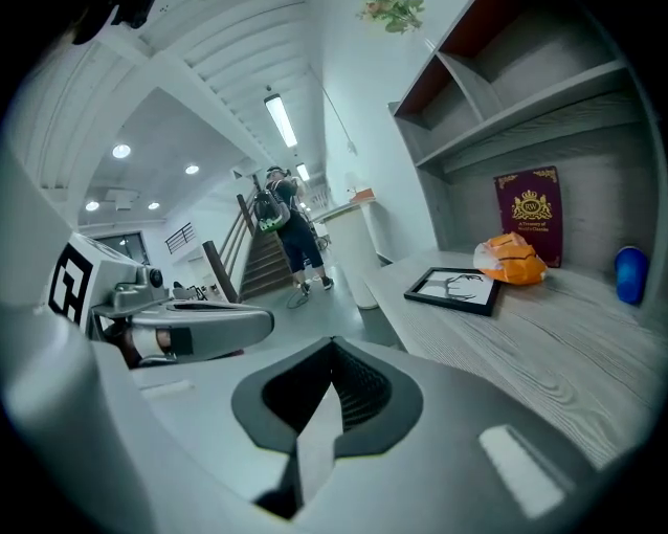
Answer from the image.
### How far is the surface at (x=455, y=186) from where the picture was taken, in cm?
45.6 centimetres

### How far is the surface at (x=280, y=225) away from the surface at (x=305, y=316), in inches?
37.0 inches

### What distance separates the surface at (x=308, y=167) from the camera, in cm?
361.8 centimetres

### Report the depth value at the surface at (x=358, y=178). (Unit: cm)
145.6 centimetres

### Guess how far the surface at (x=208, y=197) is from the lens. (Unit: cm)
274.6 centimetres

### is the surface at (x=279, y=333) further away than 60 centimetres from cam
Yes

